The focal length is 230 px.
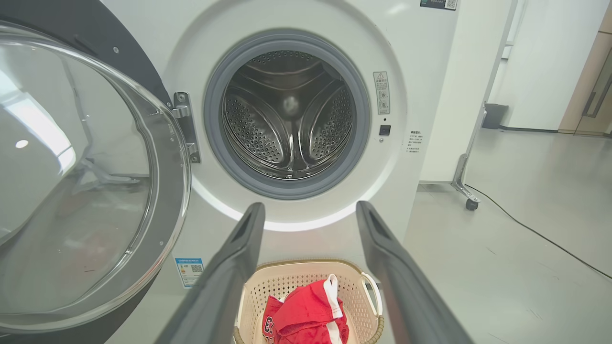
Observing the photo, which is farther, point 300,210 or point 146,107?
point 300,210

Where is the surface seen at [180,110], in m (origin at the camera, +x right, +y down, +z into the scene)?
(-0.228, -0.134, 0.424)

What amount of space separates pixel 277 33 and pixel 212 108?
17.9cm

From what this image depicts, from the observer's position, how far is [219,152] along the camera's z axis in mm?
479

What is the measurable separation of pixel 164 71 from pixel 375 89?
14.93 inches

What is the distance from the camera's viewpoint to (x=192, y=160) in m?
0.479

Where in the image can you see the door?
[81, 181]

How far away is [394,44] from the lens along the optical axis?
1.308 feet

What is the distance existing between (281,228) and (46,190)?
1.308ft

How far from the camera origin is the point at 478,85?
1.037 meters

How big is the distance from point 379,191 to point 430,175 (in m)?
0.881

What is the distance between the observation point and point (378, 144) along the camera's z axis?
490mm

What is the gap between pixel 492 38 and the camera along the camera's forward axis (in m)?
0.947

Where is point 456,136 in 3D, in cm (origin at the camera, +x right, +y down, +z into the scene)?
(75.0, -23.5, 115.0)

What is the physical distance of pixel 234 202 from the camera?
532 mm

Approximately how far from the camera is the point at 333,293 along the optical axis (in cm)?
49.3

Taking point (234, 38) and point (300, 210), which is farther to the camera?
point (300, 210)

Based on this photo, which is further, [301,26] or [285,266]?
[285,266]
